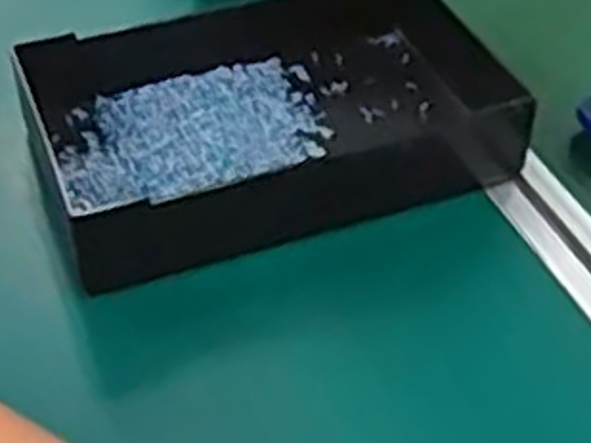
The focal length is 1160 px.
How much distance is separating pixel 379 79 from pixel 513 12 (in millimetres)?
314

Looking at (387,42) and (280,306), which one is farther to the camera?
(387,42)

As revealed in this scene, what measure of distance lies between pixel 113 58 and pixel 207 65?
0.062 metres

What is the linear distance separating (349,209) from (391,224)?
0.024 m

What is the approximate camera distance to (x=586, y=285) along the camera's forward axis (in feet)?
2.010

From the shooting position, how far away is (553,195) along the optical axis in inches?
26.11

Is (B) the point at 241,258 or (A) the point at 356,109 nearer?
(B) the point at 241,258

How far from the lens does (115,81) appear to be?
694 mm

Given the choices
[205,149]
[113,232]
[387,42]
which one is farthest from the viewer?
[387,42]

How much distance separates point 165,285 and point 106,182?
7.9 centimetres

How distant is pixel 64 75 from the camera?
2.218ft

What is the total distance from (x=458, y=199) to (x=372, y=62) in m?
0.131

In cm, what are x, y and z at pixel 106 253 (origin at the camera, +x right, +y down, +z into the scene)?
(-9.3, 1.6, 57.5)

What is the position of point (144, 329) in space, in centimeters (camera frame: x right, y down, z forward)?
(-7.4, 5.3, 57.6)

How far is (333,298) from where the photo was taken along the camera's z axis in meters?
0.584

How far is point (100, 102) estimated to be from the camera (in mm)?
688

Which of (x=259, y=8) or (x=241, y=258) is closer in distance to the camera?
(x=241, y=258)

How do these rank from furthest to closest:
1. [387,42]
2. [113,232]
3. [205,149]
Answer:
[387,42], [205,149], [113,232]

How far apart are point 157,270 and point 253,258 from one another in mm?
51

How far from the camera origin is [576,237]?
646mm

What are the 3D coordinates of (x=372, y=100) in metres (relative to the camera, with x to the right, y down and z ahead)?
(0.046, -0.073, 0.702)

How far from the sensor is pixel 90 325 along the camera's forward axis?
1.907 ft

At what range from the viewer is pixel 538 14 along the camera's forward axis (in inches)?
39.62
